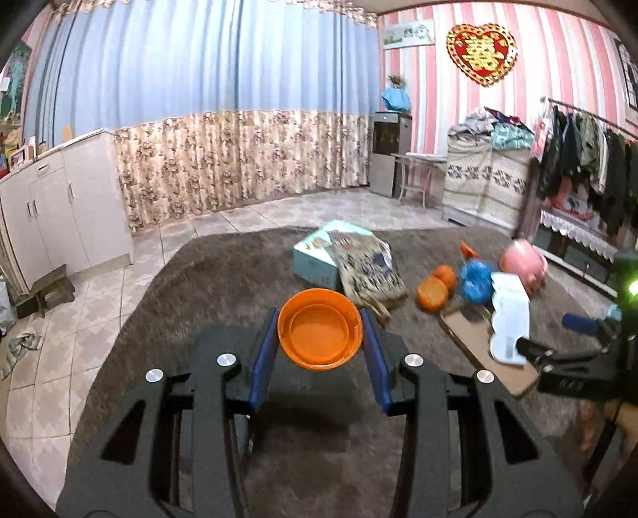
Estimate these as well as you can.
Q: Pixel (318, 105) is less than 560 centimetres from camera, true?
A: yes
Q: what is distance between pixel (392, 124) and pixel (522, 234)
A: Close to 183 centimetres.
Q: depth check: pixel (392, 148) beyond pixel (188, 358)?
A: yes
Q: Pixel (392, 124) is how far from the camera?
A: It's 245 centimetres away.
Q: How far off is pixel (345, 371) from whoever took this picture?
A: Looks like 21 centimetres.
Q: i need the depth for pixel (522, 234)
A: It's roughly 169 centimetres from the lens.
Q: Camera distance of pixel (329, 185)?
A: I'd estimate 285 centimetres.
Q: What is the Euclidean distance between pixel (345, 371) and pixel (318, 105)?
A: It's about 270 centimetres.
